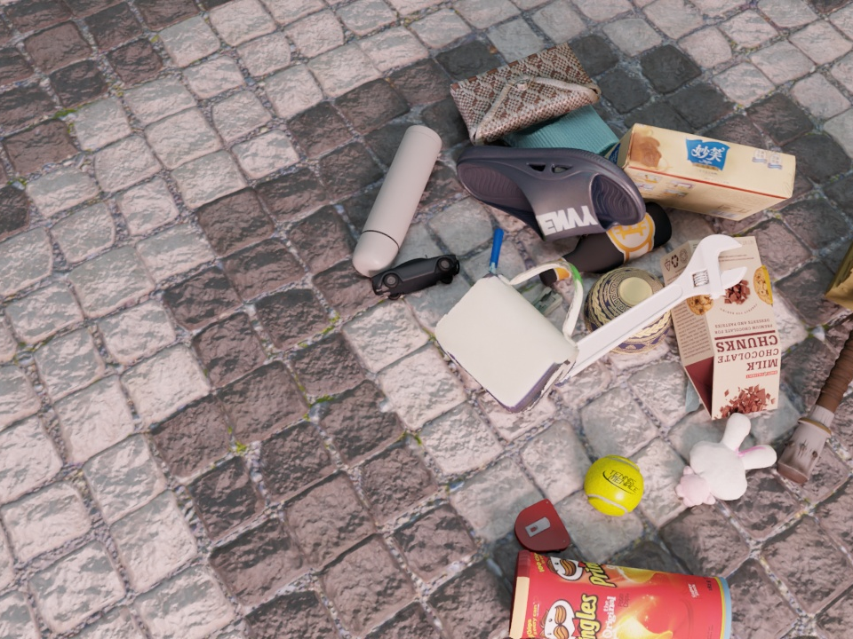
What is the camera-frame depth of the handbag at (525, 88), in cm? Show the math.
Edge pixels: (461, 117), (586, 72)
Actual size across the view ≈ 18.0 cm
Size in the image = √((586 − 461)² + (117 − 72)²) = 133 px
Focal length ≈ 820 px
Distance from the camera = focal length × actual size / size in the image = 820 × 18.0 / 133 = 111.0 cm
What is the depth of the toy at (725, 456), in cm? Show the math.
Edge pixels: (690, 507), (767, 445)
Actual size across the view ≈ 11.3 cm
Size in the image = √((767 − 690)² + (507 − 445)²) = 99 px
Distance from the camera = focal length × actual size / size in the image = 820 × 11.3 / 99 = 93.6 cm
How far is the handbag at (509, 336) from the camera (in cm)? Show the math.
Edge pixels: (579, 274), (477, 382)
Actual size across the view ≈ 17.5 cm
Size in the image = √((579 − 477)² + (382 − 274)²) = 149 px
Distance from the camera = focal length × actual size / size in the image = 820 × 17.5 / 149 = 96.3 cm
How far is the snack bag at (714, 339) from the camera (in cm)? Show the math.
Edge pixels: (689, 241), (724, 418)
Actual size across the view ≈ 21.7 cm
Size in the image = √((724 − 689)² + (418 − 241)²) = 180 px
Distance from the camera = focal length × actual size / size in the image = 820 × 21.7 / 180 = 98.9 cm
